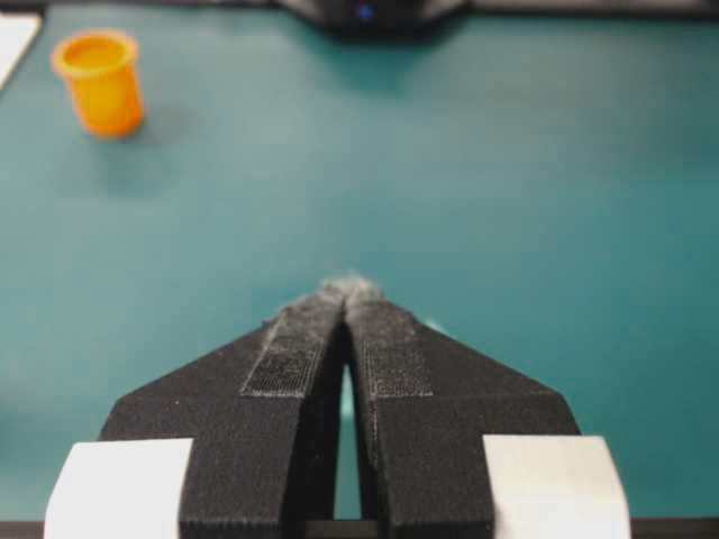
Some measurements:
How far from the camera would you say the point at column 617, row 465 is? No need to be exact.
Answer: 39 cm
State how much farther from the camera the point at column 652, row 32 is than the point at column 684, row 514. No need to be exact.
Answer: 33 cm
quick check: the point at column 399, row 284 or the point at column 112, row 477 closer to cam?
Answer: the point at column 112, row 477
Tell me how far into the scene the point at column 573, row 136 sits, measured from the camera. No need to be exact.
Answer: 58 cm
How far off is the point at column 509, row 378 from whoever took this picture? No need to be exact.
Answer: 10 cm
